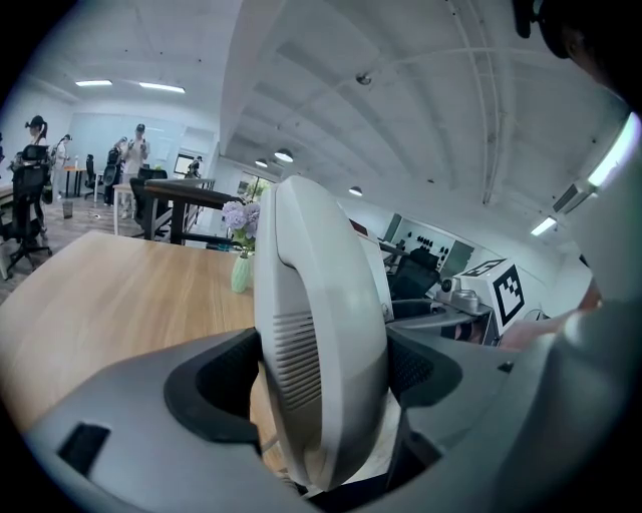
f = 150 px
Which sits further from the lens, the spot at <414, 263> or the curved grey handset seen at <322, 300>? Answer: the spot at <414, 263>
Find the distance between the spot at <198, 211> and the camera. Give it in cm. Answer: roughly 252.8 cm
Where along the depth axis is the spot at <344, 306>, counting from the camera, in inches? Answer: roughly 2.5 in
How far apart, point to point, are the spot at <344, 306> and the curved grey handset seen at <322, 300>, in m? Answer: roughly 0.010 m
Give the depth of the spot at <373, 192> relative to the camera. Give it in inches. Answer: roughly 216.4 in
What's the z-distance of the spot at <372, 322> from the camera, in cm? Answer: roughly 6.5 cm
